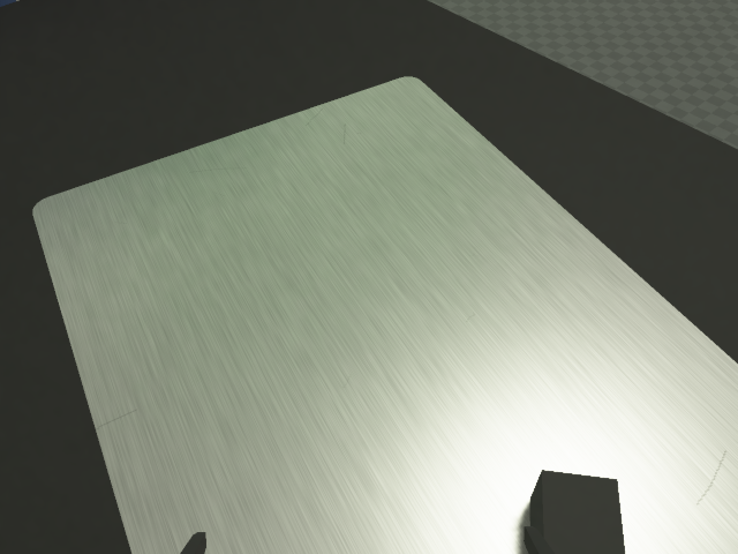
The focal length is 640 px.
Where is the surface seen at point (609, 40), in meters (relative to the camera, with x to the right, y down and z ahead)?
(0.788, -0.773, 2.084)

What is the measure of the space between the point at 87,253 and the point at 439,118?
9.43 inches

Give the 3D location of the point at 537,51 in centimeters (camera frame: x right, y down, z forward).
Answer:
(54.6, -72.9, 205.6)

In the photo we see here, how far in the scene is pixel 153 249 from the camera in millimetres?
360

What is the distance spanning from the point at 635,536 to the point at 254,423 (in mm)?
165

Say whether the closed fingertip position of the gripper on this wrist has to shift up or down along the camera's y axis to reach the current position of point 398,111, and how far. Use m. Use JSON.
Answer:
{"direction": "up", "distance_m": 0.170}

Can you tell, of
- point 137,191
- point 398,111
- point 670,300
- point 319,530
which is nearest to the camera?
point 319,530

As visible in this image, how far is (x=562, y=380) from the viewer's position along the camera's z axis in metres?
0.296

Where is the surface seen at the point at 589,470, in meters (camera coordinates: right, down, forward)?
(0.093, 0.081, 0.268)

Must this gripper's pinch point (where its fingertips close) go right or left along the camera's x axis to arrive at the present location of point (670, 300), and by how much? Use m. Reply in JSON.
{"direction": "right", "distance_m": 0.155}

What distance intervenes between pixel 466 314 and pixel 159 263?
0.170 metres

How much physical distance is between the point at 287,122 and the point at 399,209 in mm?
115

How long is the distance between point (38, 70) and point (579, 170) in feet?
1.332

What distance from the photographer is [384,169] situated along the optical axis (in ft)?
1.311

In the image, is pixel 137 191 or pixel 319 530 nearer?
pixel 319 530

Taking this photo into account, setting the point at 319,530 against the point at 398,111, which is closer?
the point at 319,530

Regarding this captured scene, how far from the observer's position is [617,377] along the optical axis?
29.6 cm

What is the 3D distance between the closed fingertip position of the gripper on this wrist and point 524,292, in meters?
0.217

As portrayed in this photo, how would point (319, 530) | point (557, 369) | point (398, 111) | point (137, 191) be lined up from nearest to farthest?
point (319, 530) < point (557, 369) < point (137, 191) < point (398, 111)

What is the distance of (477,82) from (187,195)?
0.222 m

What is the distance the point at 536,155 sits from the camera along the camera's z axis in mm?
404

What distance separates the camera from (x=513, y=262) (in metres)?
0.345

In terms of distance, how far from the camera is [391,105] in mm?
444

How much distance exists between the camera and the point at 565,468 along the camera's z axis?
269 mm

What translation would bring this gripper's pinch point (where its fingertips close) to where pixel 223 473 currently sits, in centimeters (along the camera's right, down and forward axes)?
(-6.2, 2.9, 13.6)

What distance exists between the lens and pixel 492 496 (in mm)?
262
